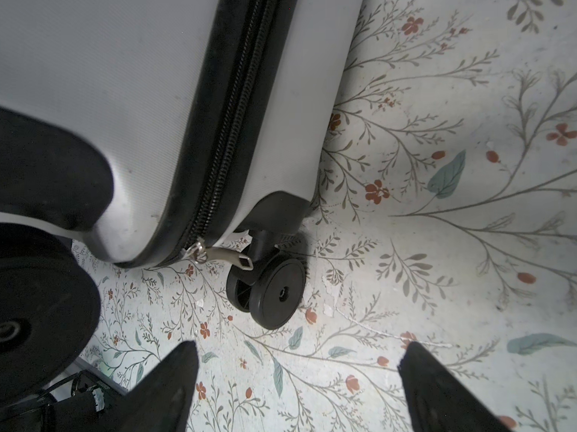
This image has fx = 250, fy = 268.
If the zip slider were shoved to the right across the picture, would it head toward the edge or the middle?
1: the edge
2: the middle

2: the middle

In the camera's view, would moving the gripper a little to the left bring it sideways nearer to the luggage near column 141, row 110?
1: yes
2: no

1: yes

